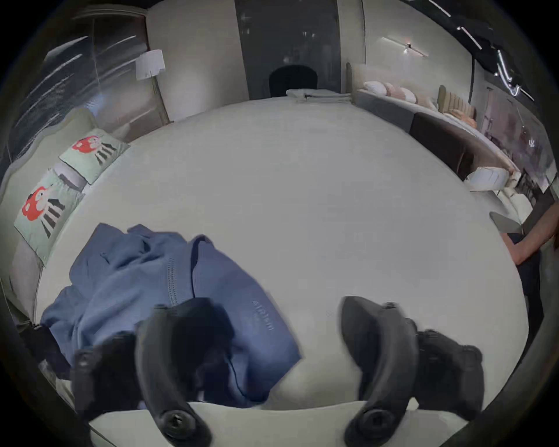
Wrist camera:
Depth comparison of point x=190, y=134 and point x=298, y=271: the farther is point x=190, y=134.
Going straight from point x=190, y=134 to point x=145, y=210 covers 42 cm.
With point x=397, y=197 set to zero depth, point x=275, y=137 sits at 16 cm.
